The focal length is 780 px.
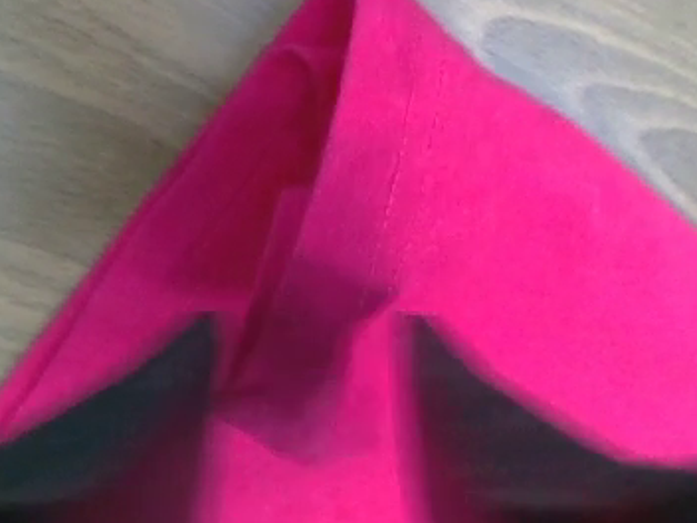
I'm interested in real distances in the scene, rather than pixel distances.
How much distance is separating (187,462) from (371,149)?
0.300ft

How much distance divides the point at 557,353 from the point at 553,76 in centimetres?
7.7

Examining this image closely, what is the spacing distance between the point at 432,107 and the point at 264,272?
54mm

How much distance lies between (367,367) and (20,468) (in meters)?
0.126

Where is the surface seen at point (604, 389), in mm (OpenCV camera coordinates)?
(75, 38, 229)

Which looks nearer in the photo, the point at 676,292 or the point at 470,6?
the point at 470,6

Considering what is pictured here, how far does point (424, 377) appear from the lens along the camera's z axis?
0.352 ft

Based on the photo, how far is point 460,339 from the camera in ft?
0.675

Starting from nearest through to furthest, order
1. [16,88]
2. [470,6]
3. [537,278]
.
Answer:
[16,88] < [470,6] < [537,278]

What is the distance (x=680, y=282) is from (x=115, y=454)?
0.186m

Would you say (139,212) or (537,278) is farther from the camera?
(537,278)

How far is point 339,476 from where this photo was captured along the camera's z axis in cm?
20.9

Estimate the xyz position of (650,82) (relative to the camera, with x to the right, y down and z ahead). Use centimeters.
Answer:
(7.9, -4.7, 20.2)

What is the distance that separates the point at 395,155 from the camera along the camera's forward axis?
0.178m

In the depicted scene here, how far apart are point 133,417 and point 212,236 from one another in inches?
3.30

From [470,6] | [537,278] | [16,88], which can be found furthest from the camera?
[537,278]

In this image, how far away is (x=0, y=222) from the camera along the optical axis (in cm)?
16.3

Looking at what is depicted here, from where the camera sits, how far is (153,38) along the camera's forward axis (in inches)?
6.30

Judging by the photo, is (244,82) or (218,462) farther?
(218,462)

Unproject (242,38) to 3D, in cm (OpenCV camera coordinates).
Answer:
(-2.3, -4.8, 16.6)

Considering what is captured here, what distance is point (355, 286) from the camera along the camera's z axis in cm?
18.3

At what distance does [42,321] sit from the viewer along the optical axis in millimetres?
173

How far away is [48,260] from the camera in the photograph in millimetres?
169
